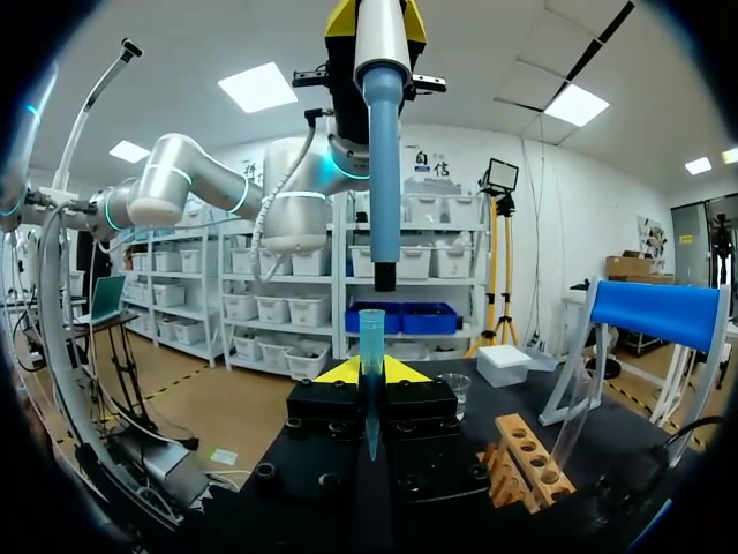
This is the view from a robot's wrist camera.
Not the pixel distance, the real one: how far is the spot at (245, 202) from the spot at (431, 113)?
Roughly 236 centimeters.
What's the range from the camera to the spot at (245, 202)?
Roughly 53 centimeters.
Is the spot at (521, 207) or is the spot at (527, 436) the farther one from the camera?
The spot at (521, 207).
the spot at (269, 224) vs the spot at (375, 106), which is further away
The spot at (269, 224).
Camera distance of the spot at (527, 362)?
Roughly 48 centimeters.
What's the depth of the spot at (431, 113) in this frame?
Roughly 213 centimeters.
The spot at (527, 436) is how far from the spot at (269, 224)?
Roughly 44 centimeters.
